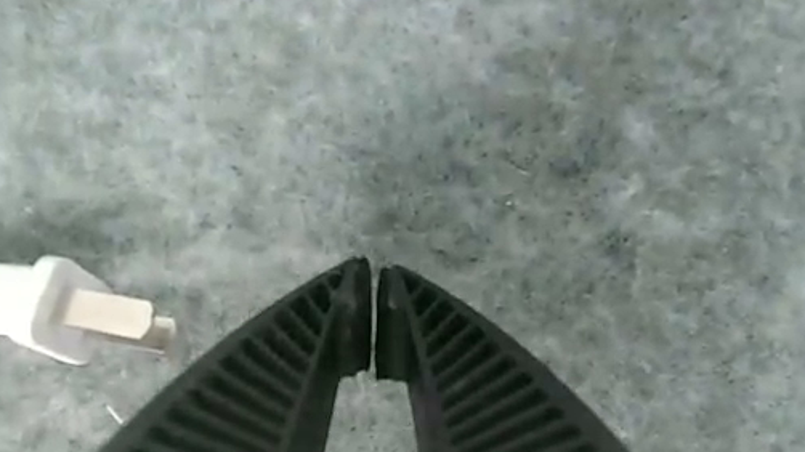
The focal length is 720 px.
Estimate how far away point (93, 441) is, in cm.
13.8
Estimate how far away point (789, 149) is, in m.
0.14
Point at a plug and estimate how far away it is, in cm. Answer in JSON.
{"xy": [50, 305], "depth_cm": 11.7}
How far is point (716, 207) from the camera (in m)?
0.14
